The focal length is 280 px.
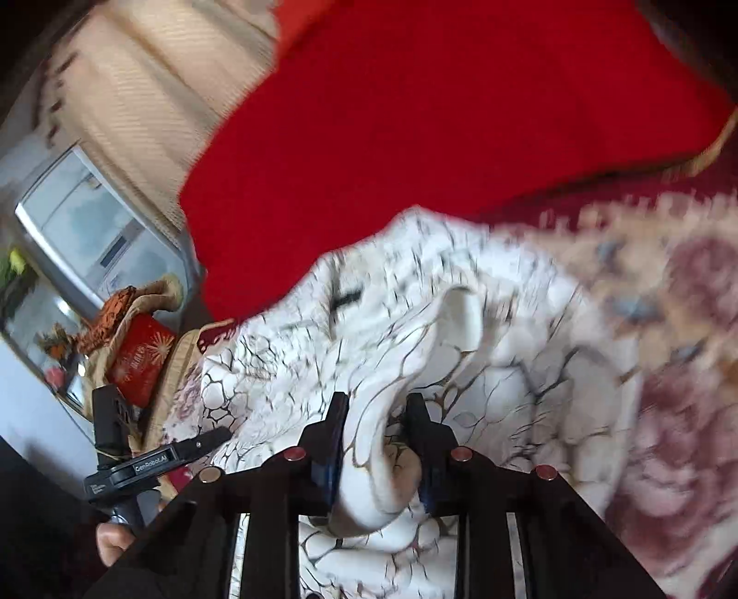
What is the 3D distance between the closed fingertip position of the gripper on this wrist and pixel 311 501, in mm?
67

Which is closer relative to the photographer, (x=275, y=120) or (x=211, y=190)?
(x=275, y=120)

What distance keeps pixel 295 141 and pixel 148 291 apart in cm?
85.5

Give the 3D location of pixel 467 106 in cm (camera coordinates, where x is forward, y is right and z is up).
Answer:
(23.9, 10.6, 24.6)

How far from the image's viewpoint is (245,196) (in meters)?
0.492

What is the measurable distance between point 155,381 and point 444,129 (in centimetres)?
103.3

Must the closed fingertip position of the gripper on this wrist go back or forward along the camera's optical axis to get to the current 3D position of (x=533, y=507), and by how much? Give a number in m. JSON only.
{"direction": "back", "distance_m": 0.074}

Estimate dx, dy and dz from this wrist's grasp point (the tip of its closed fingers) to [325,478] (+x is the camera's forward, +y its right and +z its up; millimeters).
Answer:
(-57, -15, -8)

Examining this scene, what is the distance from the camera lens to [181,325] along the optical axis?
2.725ft

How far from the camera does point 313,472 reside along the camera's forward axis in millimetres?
74

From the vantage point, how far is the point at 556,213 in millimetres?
245

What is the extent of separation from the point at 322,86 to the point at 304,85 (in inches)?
1.91

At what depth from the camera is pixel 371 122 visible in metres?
0.311

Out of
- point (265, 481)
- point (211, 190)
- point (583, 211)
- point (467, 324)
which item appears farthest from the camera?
point (211, 190)

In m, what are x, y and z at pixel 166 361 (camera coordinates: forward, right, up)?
(0.768, -0.697, -0.129)

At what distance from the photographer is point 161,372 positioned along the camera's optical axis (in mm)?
755

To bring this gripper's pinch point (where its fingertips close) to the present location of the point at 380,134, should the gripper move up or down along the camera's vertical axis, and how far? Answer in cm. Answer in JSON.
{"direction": "up", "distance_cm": 28.4}

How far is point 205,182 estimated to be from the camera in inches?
22.23

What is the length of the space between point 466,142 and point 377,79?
0.511 feet

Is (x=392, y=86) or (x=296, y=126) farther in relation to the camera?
(x=296, y=126)

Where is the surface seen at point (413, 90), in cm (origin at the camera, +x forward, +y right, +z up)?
(26.1, 4.8, 28.8)

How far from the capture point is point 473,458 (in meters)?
0.074

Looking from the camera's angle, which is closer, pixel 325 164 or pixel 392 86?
pixel 392 86

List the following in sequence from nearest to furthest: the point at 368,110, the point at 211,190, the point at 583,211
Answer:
1. the point at 583,211
2. the point at 368,110
3. the point at 211,190

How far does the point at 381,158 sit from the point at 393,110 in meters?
0.070

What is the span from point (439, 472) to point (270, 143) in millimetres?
550

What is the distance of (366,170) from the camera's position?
349 mm
